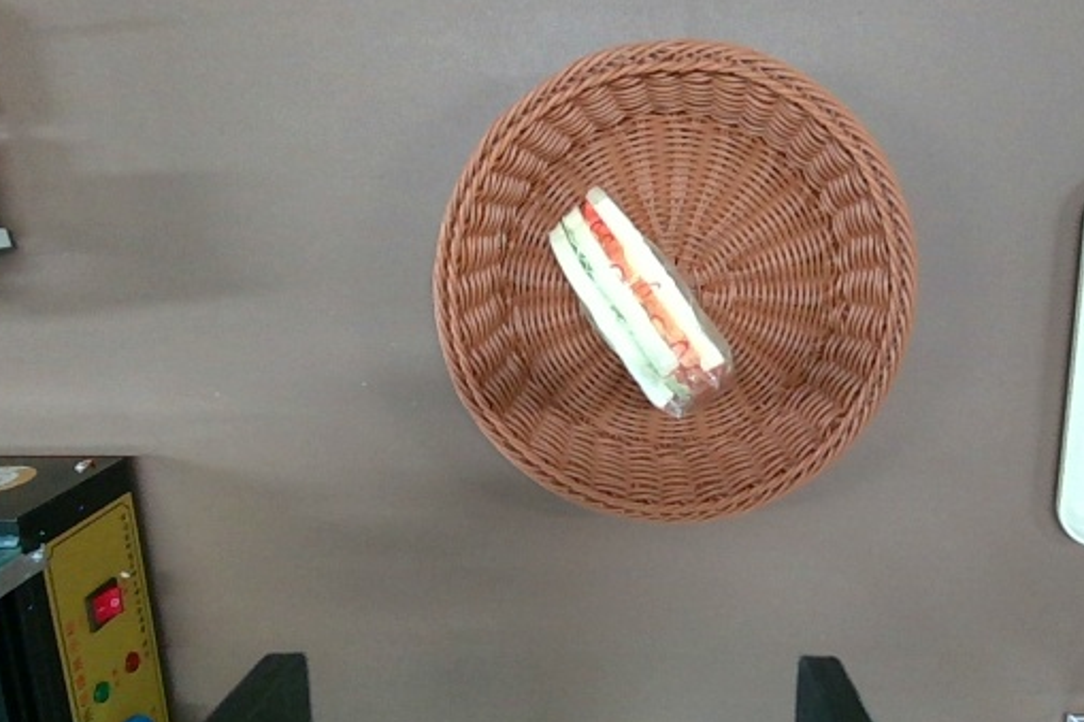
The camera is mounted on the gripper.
(1) teleop here, will the basket at (x=510, y=265) fit between the pads at 70 centimetres open?
Solution: Yes.
(2) From where this photo was taken, how far away is the basket at (x=510, y=265) (cm)? A rough figure will do. Say it as you would aloud.
Solution: Fifty-four centimetres.
